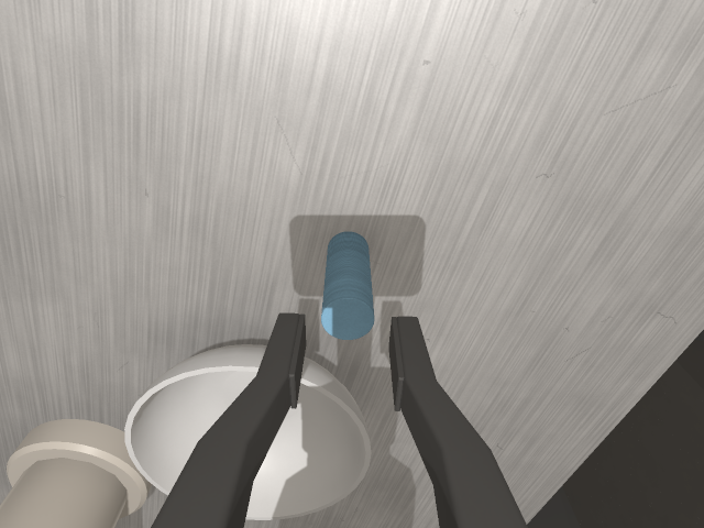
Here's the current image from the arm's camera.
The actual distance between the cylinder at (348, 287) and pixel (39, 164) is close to 151mm.
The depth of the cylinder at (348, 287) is 163mm.
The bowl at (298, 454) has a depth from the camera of 273mm.
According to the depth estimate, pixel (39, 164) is 188mm from the camera.
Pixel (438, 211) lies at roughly 201mm from the camera.
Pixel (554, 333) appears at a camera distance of 240mm.
